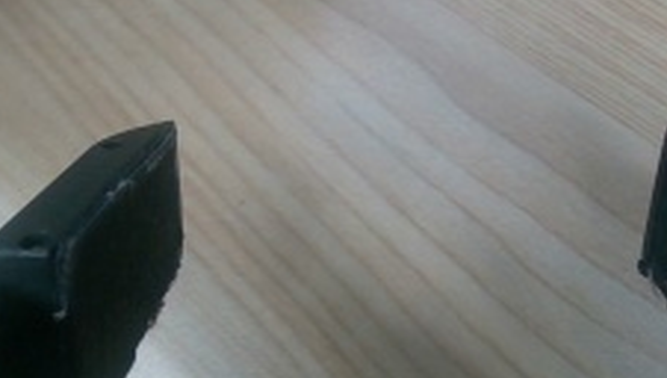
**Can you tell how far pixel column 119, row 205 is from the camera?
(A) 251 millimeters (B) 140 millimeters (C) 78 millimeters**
C

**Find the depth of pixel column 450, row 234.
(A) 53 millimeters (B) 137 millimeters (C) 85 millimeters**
B

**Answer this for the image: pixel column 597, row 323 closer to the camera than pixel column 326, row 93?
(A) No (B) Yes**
B

